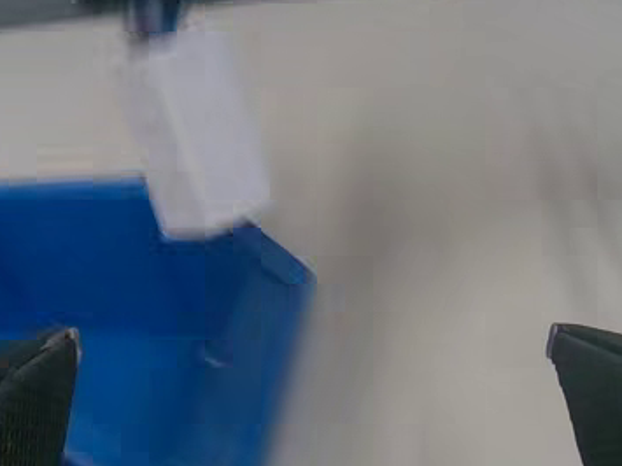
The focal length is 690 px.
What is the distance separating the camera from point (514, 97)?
0.433 meters

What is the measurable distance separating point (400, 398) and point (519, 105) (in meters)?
0.234

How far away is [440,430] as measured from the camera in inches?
9.59

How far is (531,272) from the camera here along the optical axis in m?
0.307

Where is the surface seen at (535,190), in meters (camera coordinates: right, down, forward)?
(0.111, -0.021, 0.354)

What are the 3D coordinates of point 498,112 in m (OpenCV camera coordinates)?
(0.110, -0.070, 0.420)

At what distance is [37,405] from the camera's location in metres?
0.082

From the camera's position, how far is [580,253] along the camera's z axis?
1.026 ft

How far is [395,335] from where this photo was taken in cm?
28.3

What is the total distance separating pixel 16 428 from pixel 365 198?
301mm

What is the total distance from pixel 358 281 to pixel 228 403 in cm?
11.7

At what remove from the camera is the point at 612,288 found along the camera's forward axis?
293mm

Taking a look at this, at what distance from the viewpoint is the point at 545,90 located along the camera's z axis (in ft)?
1.431

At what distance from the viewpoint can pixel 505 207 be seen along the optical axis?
34.7cm

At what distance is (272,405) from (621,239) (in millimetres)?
186

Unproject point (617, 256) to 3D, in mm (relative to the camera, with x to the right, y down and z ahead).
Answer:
(133, 11, 307)
